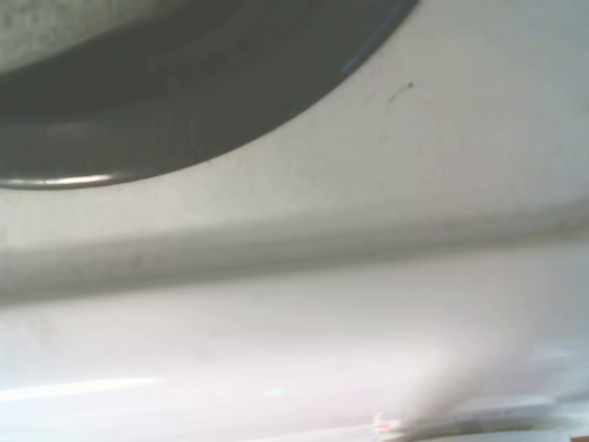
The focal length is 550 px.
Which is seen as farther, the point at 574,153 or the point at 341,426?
the point at 341,426

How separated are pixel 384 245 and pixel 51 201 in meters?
0.07

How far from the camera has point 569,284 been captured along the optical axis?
0.10m

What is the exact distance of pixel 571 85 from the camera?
112mm

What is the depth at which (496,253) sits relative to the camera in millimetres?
101

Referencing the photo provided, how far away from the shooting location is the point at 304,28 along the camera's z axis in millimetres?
113

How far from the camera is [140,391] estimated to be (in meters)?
0.10

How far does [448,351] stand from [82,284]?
71mm

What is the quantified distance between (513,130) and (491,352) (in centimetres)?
4.4

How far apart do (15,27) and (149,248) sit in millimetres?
53

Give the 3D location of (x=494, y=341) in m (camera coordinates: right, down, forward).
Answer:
(0.035, 0.021, 0.101)

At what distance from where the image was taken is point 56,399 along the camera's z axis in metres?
0.10

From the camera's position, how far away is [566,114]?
0.11 m

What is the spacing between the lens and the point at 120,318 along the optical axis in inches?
4.05

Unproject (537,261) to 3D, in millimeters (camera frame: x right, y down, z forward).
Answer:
(42, 7, 101)

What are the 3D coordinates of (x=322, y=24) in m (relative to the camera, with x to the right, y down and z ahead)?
(0.004, -0.041, 0.113)

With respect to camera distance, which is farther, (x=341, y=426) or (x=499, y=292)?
(x=341, y=426)

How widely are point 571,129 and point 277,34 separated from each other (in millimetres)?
62

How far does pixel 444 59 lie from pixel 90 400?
9.7cm

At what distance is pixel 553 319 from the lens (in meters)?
0.10
